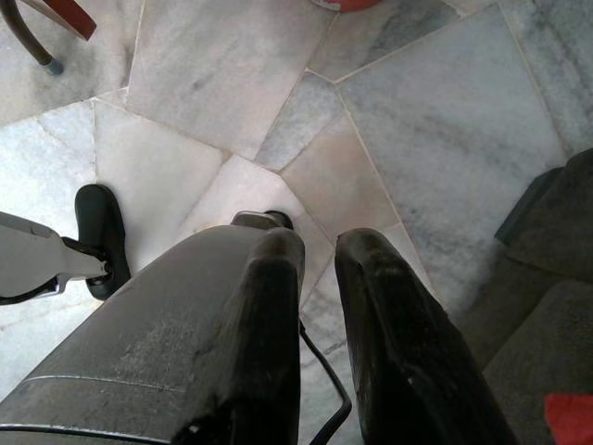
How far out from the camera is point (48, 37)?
23.65 inches

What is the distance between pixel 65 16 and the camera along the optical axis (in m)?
0.307

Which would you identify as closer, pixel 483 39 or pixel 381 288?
pixel 381 288

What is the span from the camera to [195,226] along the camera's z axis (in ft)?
2.086

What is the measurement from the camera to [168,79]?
608 mm

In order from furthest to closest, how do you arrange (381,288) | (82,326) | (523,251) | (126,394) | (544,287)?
(523,251) > (544,287) > (82,326) > (126,394) > (381,288)

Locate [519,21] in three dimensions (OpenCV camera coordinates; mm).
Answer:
(362, -324, 600)

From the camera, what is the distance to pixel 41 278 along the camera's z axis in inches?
17.42

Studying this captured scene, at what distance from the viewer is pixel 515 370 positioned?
366 mm

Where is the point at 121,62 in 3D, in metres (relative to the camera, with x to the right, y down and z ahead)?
(-0.286, -0.259, 0.605)

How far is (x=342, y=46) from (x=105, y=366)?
1.985ft

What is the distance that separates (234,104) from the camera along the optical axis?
61.2 centimetres

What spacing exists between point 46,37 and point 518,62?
2.528ft

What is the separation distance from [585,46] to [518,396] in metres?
0.581

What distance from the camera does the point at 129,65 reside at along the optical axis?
0.605 m

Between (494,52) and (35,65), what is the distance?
74.9 centimetres

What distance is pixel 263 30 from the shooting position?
599 millimetres

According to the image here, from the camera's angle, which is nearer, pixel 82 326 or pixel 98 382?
pixel 98 382

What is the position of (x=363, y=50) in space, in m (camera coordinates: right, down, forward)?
(0.109, -0.277, 0.601)

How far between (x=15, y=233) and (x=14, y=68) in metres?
0.372

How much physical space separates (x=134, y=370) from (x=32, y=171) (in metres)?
0.673

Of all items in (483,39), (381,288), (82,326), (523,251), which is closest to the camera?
(381,288)
